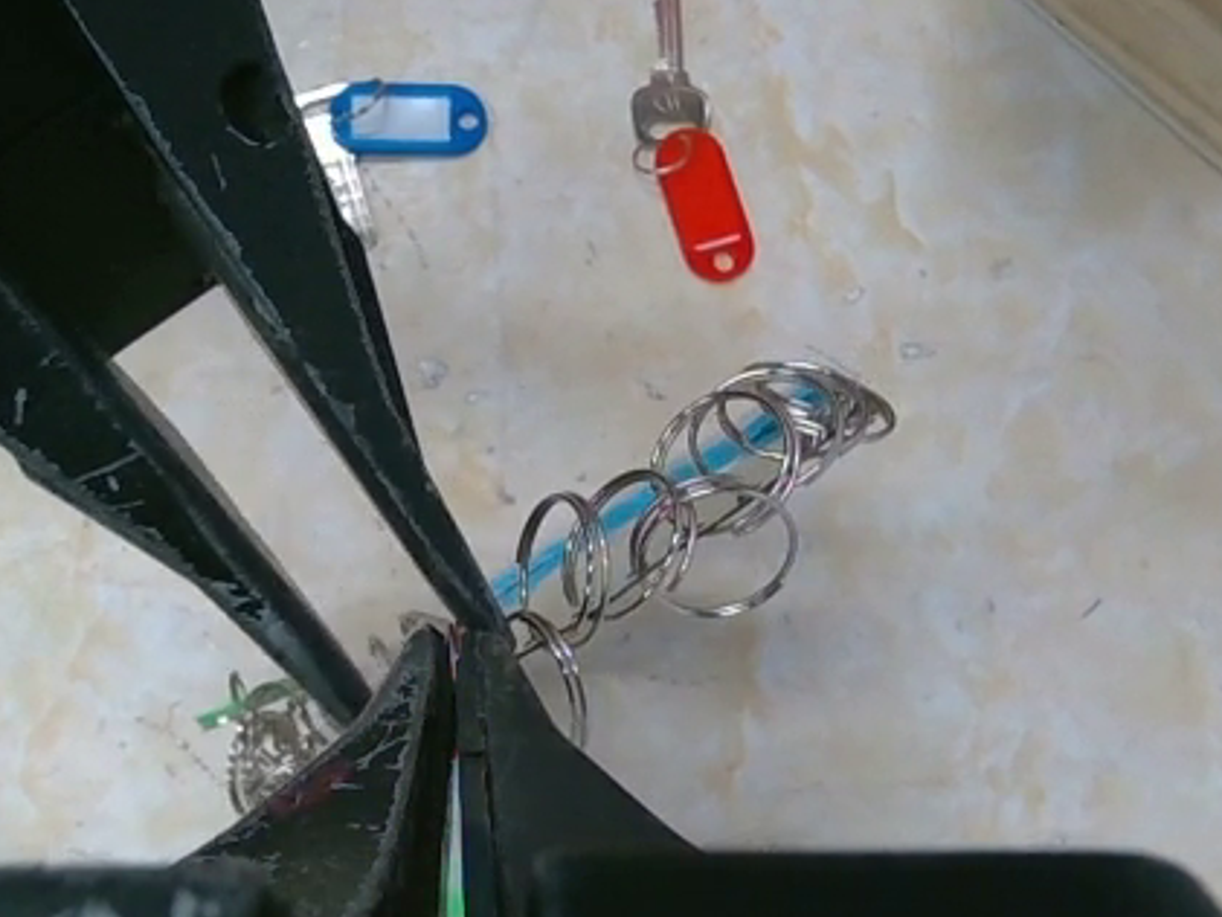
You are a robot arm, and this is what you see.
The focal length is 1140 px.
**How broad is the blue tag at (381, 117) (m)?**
~0.023 meters

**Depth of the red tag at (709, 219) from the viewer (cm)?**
~34.5 centimeters

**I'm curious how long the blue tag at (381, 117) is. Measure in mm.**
~47 millimeters

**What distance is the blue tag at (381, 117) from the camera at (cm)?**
~34.7 centimeters

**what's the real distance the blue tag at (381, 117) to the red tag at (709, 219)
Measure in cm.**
~10.5 centimeters

